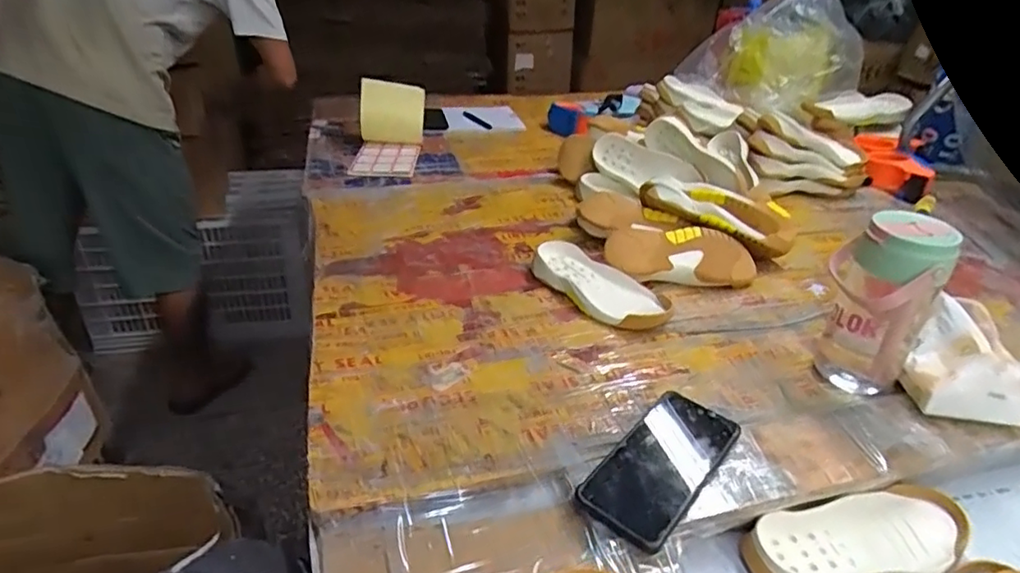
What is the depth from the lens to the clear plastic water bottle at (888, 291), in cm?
61.1
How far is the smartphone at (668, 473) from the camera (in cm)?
52.6
